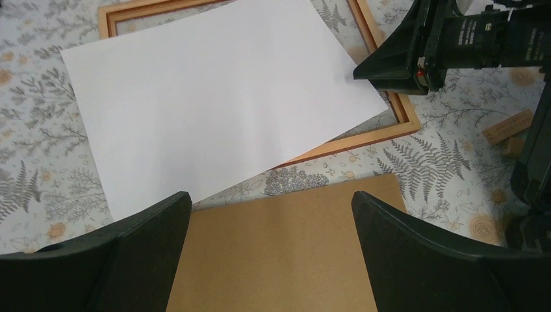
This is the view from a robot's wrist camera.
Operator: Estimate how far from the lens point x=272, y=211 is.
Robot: 37.7 cm.
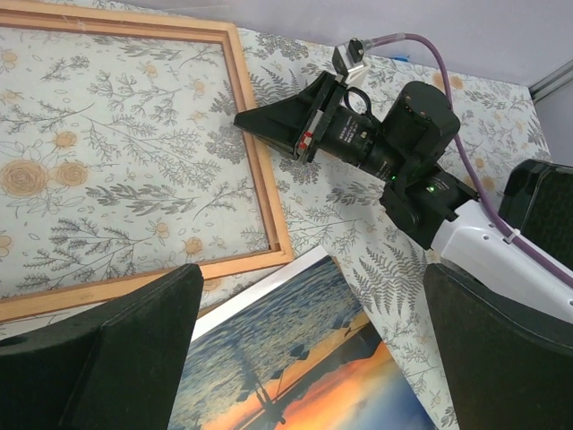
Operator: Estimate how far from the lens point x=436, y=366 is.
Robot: 49.0 cm.
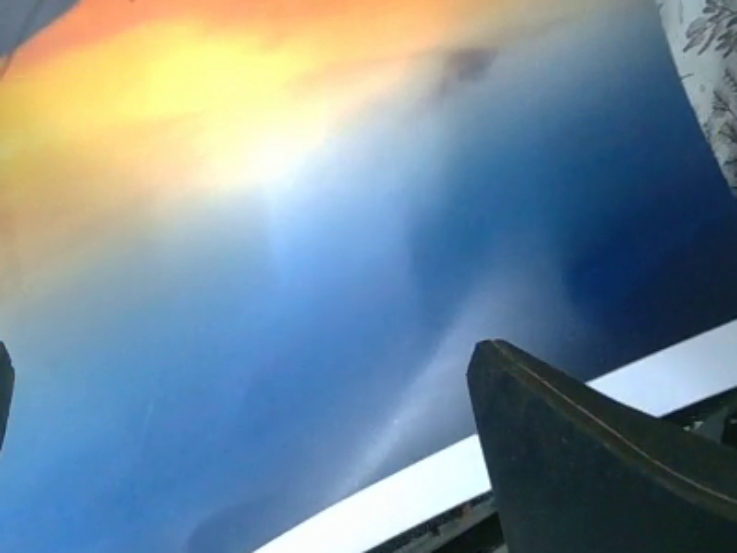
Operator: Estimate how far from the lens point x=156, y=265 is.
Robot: 17.3 cm.
